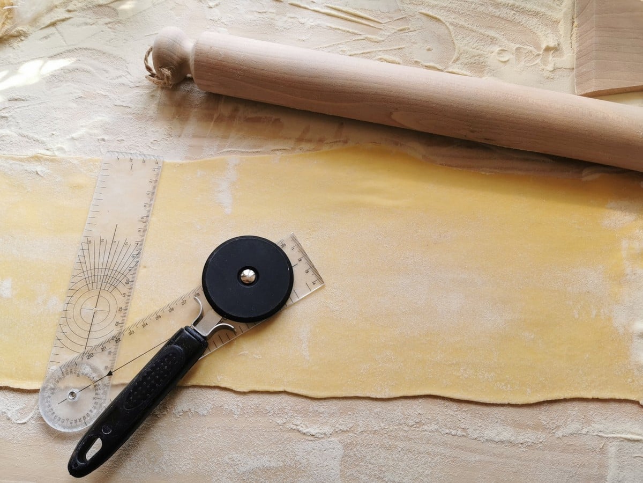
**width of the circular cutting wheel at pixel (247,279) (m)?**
It measures about 0.062 m.

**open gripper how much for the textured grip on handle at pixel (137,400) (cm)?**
I'd estimate 2.2 cm.

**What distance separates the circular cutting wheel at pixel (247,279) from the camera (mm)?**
Somewhere near 425 mm.

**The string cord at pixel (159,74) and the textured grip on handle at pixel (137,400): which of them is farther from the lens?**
The more distant is the string cord.

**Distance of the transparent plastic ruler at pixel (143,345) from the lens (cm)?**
Maybe 41.6 cm.

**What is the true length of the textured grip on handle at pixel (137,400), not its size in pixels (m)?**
My estimate is 0.120 m.

